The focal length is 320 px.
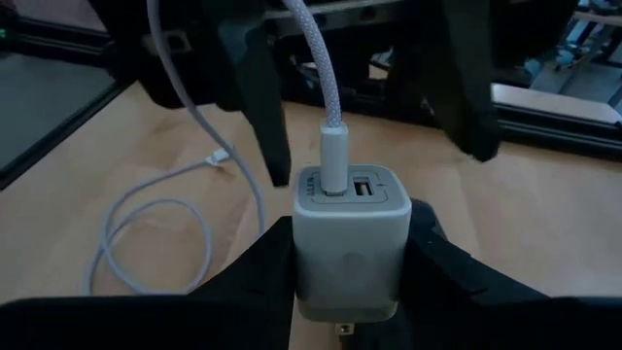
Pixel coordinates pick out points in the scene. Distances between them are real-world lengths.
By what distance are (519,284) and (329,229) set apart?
0.041 metres

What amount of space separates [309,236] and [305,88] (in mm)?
362

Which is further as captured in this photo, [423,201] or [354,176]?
[423,201]

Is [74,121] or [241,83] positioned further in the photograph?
[74,121]

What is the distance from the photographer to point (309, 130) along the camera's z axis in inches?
15.26

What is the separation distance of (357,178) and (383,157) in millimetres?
286

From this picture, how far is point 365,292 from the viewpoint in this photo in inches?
3.34

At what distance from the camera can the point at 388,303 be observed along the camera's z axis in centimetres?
8.7

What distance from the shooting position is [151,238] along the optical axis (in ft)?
0.830

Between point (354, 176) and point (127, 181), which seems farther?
point (127, 181)

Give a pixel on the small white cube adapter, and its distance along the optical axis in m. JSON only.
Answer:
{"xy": [346, 247], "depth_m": 0.079}

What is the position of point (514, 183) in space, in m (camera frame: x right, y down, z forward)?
(0.233, 0.008, 0.364)

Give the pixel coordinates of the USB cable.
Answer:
(328,82)

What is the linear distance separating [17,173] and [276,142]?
1.064 feet

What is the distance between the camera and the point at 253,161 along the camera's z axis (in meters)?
0.333

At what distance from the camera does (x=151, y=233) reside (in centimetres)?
25.6

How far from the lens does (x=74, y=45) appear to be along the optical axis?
43.1 cm

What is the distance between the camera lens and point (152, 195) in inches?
11.20

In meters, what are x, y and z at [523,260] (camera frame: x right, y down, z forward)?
(0.192, 0.077, 0.286)
